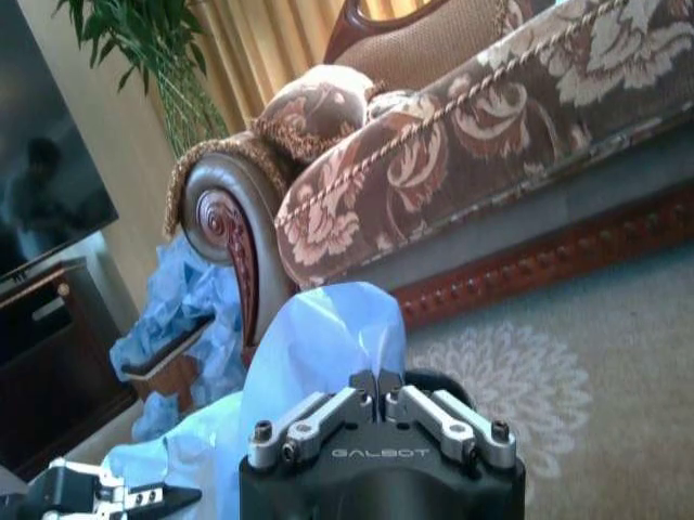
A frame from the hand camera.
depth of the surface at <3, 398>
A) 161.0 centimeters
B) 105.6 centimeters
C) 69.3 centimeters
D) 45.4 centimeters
A)
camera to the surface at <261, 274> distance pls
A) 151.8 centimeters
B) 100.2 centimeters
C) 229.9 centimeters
B)
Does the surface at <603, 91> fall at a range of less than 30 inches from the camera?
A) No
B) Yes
B)
